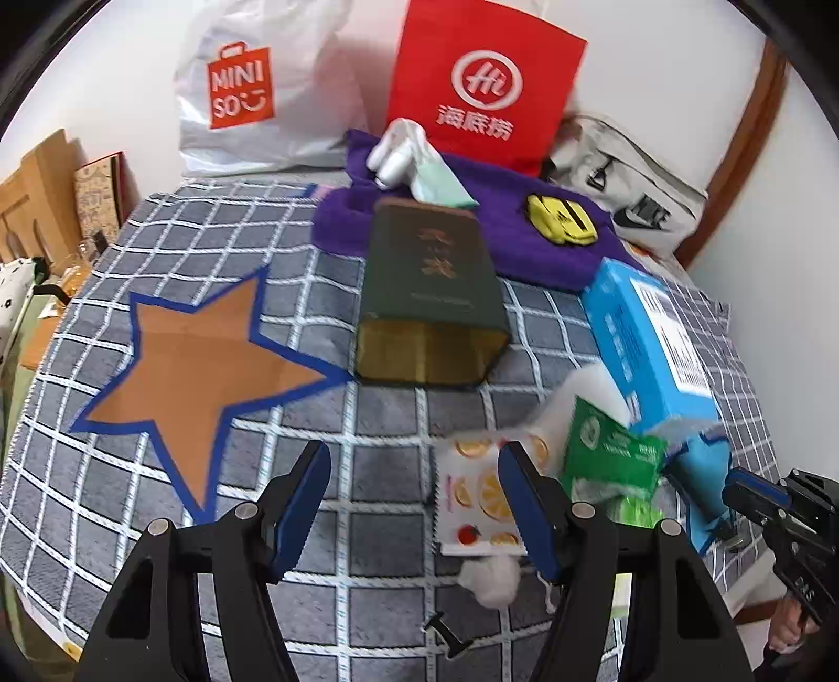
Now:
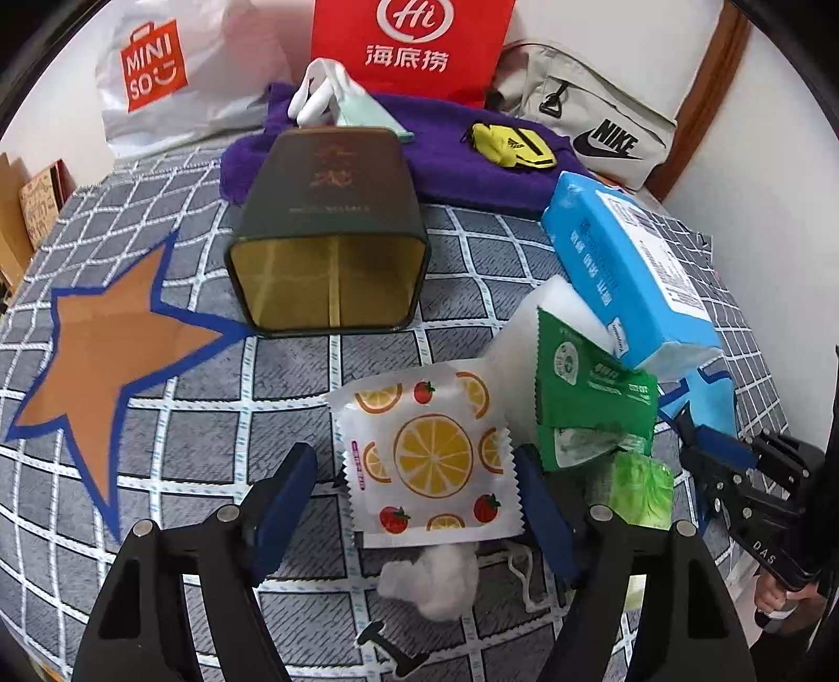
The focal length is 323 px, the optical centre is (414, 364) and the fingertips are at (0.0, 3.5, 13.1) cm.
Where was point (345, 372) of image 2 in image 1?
[431, 422]
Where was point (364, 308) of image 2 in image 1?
[445, 372]
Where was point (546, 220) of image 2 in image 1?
[586, 299]
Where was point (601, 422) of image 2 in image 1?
[611, 475]
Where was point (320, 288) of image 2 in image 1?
[412, 351]
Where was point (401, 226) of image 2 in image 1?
[493, 321]
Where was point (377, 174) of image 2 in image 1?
[473, 268]
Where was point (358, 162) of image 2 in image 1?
[455, 251]
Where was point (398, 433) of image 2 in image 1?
[483, 473]
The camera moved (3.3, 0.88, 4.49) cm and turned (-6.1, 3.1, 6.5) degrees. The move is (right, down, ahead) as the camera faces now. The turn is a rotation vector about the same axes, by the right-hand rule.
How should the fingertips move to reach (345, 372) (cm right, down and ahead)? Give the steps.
In image 1: (431, 422)
Lens distortion: small
Corrected for the turn = (431, 422) rotated by (6.1, -3.1, -6.5) degrees = (418, 386)
Parallax in x = 418 - 345 = 73 px
Pixels from centre = 418 - 414 = 4 px
Depth = (focal length × move right - pixels from centre × move ahead) / parallax = (323 × 3.3 - 4 × 4.49) / 73 = (1065.9 - 17.96) / 73 = 1047.94 / 73 = 14.4 cm
Right of the camera = (x - centre x) × depth / focal length = (345 - 414) × 14.4 / 323 = -3.1 cm
Down from the camera = (y - centre y) × depth / focal length = (372 - 364) × 14.4 / 323 = 0.4 cm
Offset = (right, down, depth) - fingertips = (-3.1, 0.4, 14.4) - (0.0, 3.5, 13.1) = (-3.1, -3.1, 1.3) cm
Would the fingertips close on that exact spot? no
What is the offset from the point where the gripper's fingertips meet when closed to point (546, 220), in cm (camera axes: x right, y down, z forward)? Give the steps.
In image 1: (586, 299)
Lens distortion: too large to triangulate
Depth ≈ 23.4 cm
Right of the camera ≈ 11.0 cm
Down from the camera ≈ -12.0 cm
Offset = (right, down, depth) - fingertips = (11.0, -12.0, 23.4) - (0.0, 3.5, 13.1) = (11.0, -15.5, 10.3) cm
Would the fingertips close on that exact spot? no
